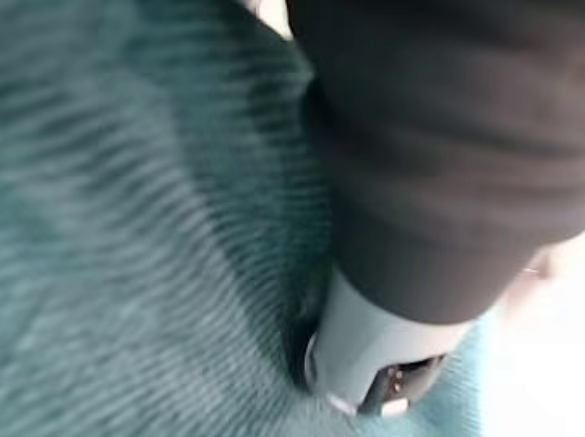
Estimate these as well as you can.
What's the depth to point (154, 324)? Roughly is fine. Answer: Point (154, 324) is at a depth of 66 mm.
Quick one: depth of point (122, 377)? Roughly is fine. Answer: Point (122, 377) lies at roughly 61 mm from the camera.
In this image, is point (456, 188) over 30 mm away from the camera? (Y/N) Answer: Y.
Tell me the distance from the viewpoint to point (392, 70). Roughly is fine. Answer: The estimated depth of point (392, 70) from the camera is 64 mm.
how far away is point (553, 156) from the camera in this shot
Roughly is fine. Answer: Measured from the camera, point (553, 156) is 63 mm away.
